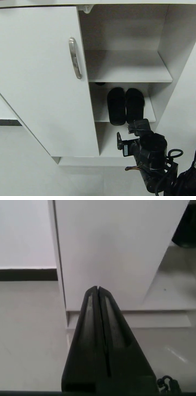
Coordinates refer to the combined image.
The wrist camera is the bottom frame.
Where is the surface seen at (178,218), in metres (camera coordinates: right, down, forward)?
(0.130, -0.129, 0.301)

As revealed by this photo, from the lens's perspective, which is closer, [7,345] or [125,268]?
[125,268]

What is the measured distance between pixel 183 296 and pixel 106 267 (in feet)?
0.958

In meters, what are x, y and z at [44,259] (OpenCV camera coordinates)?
(-0.186, -0.135, 0.610)

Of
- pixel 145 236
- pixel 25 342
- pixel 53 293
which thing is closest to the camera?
pixel 145 236

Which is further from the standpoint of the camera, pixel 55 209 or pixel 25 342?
pixel 25 342

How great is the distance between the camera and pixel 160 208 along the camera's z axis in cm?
28.7

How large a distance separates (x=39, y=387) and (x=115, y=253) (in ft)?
1.337

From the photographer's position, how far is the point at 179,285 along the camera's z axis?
0.563m

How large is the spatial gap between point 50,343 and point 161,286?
1.258 feet

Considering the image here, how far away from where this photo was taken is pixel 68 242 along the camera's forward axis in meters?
0.315

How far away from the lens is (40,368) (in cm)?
50.7

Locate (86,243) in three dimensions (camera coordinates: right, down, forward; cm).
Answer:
(-2.1, -9.7, 32.2)

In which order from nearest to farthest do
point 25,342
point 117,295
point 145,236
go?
point 145,236, point 117,295, point 25,342

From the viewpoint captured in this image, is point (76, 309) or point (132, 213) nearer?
point (132, 213)

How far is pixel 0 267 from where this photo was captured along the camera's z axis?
61.8 cm

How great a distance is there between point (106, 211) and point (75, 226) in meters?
0.056

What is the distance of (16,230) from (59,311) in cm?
29.1

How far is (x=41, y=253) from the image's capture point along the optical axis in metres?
0.591

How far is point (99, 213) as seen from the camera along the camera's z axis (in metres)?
0.282

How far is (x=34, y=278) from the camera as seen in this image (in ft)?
2.166

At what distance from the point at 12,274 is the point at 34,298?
4.69 inches

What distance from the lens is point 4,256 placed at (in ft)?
1.929
